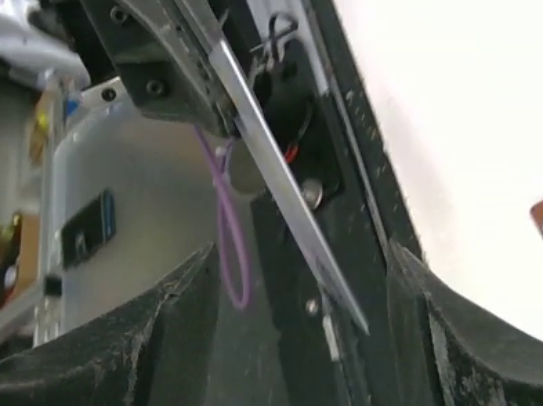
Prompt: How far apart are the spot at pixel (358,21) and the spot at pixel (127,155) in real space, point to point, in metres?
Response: 0.400 m

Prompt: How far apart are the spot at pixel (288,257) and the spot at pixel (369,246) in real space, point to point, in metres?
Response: 0.089 m

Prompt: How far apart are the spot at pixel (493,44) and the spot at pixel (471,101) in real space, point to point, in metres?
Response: 0.049 m

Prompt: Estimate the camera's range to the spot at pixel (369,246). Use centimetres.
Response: 44.4 cm

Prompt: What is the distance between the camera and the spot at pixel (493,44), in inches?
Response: 16.0 in

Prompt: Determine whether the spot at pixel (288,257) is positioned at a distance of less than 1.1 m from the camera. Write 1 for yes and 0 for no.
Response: 1

